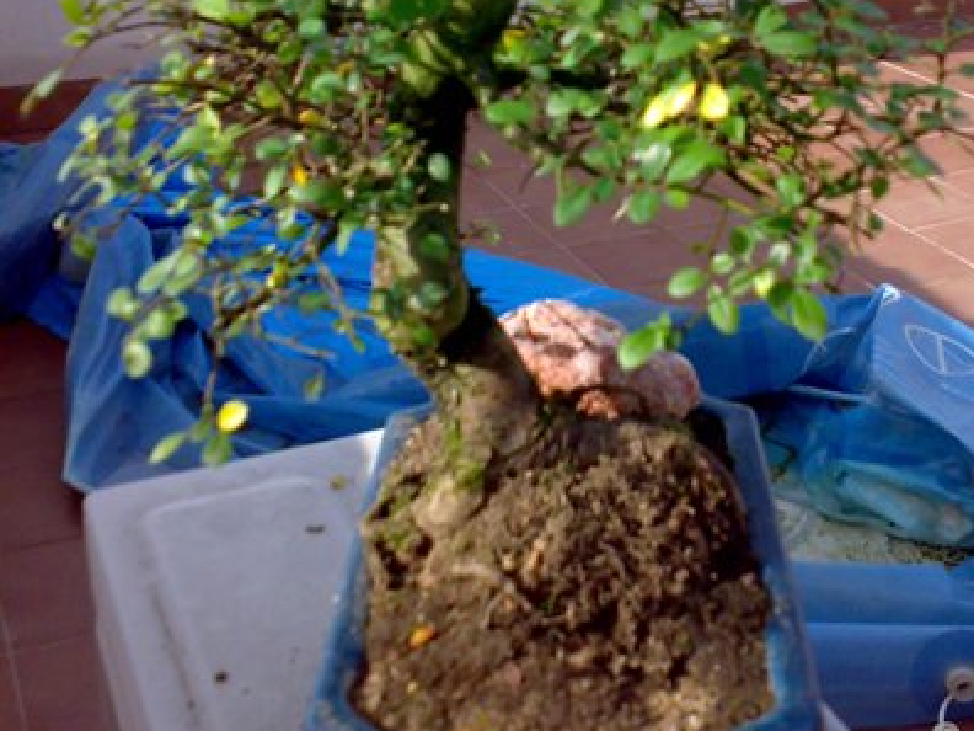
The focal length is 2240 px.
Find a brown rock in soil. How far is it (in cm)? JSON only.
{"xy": [596, 365], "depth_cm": 82.0}
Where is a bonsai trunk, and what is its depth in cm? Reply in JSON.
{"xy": [434, 227], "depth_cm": 75.6}
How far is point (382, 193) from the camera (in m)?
0.721
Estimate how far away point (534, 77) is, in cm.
71.0
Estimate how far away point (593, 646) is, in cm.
73.3
